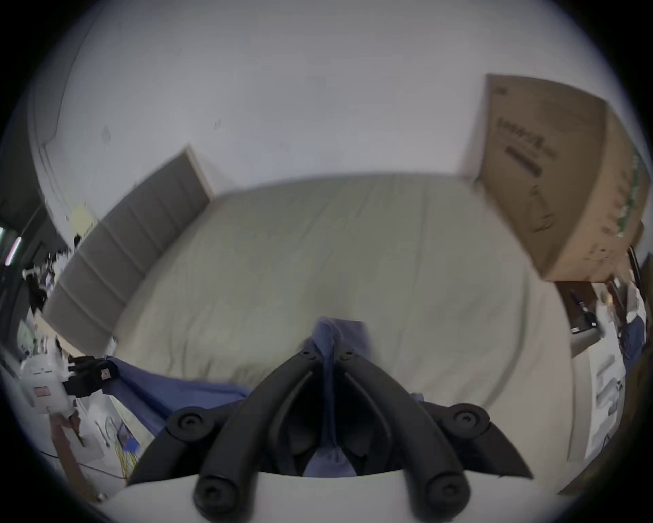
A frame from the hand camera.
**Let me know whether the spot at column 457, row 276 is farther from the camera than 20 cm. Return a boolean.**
true

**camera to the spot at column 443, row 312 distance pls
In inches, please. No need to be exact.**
13

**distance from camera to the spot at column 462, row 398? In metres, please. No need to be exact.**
0.22

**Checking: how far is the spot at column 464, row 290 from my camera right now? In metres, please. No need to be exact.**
0.35

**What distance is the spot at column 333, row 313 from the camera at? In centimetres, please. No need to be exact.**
39

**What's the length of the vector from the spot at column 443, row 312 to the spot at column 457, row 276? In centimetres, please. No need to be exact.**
11

